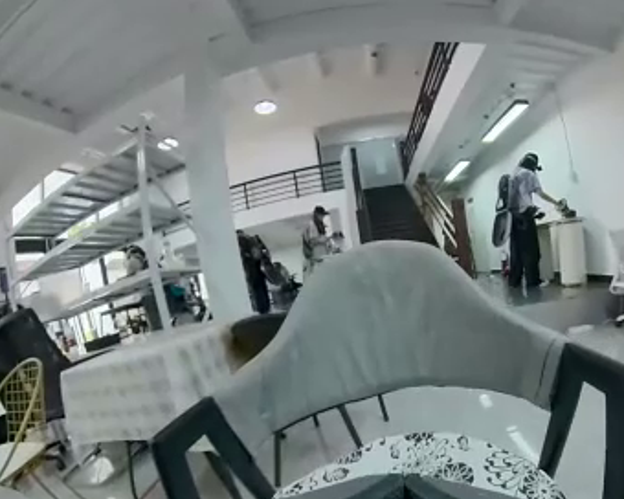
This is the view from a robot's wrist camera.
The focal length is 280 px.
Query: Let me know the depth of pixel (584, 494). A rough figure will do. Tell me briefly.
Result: I'd estimate 1 ft.
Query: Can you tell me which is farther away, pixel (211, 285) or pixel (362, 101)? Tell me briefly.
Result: Pixel (362, 101) is further.
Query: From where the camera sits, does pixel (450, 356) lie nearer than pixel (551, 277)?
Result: yes
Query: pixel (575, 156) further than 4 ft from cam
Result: yes
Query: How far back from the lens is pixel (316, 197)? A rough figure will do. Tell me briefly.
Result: It's roughly 24 ft from the lens.
